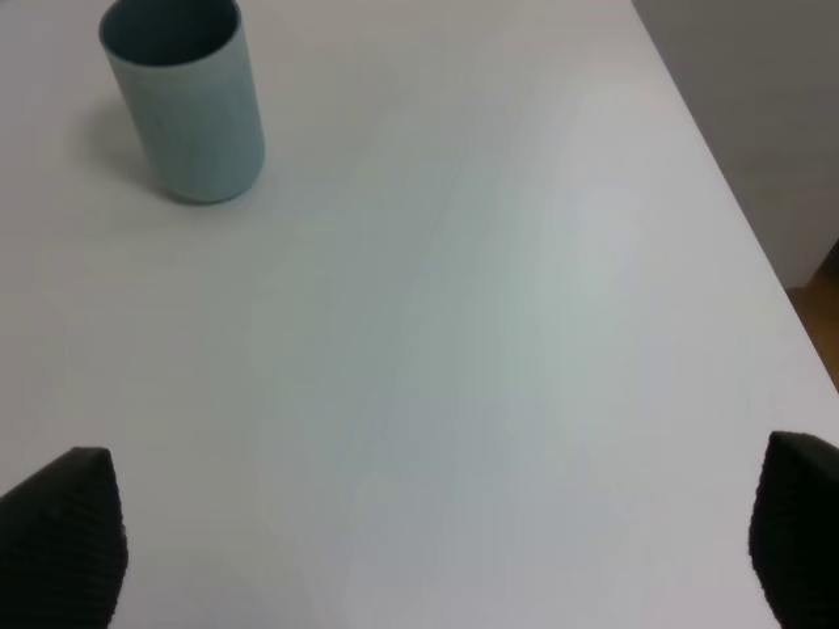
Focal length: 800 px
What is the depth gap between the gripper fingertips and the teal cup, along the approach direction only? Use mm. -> About 313 mm.
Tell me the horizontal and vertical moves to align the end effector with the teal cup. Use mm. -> Left: 117 mm; up: 23 mm.
